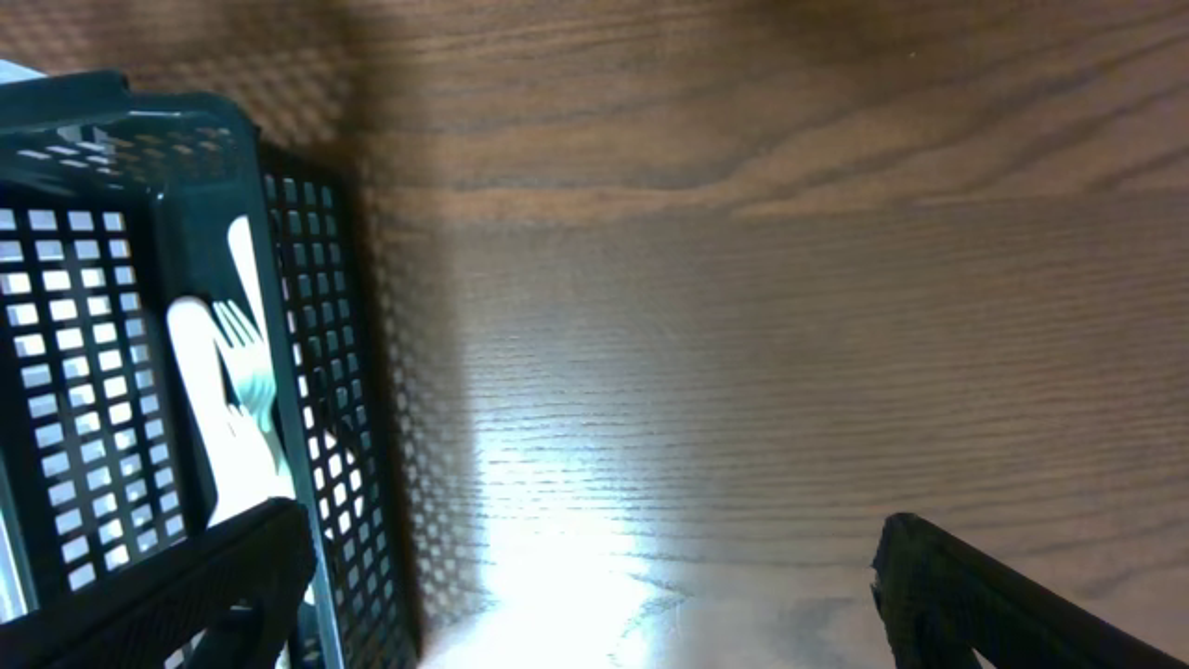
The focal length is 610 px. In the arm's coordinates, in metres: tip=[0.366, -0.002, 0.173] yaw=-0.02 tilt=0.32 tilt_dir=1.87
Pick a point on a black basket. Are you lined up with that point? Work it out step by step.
Black basket: pixel (134, 170)
Where the gripper would land: (632, 359)
Error right in the image ≈ -0.212 m
Error up in the image ≈ 0.082 m
Image right, in the arm's axes = (cos(yaw), sin(yaw)) = (cos(-0.02), sin(-0.02)) = (1.000, -0.020)
Image up, in the arm's axes = (-sin(yaw), cos(yaw)) = (0.020, 1.000)
Move = error right × image right + error up × image up = -0.212 × (1.000, -0.020) + 0.082 × (0.020, 1.000) = (-0.210, 0.086) m
Target = tip + move = (0.366, -0.002) + (-0.210, 0.086) = (0.156, 0.084) m
Distance to move = √((-0.210)² + 0.086²) = 0.227 m
Lined up (within 0.02 m)? 0.227 ≥ 0.02, so no
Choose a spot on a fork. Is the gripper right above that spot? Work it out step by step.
Fork: pixel (242, 344)
Where the gripper would land: (632, 359)
Error right in the image ≈ -0.186 m
Error up in the image ≈ 0.003 m
Image right, in the arm's axes = (cos(yaw), sin(yaw)) = (cos(-0.02), sin(-0.02)) = (1.000, -0.020)
Image up, in the arm's axes = (-sin(yaw), cos(yaw)) = (0.020, 1.000)
Move = error right × image right + error up × image up = -0.186 × (1.000, -0.020) + 0.003 × (0.020, 1.000) = (-0.186, 0.007) m
Target = tip + move = (0.366, -0.002) + (-0.186, 0.007) = (0.180, 0.005) m
Distance to move = √((-0.186)² + 0.007²) = 0.186 m
Lined up (within 0.02 m)? 0.186 ≥ 0.02, so no
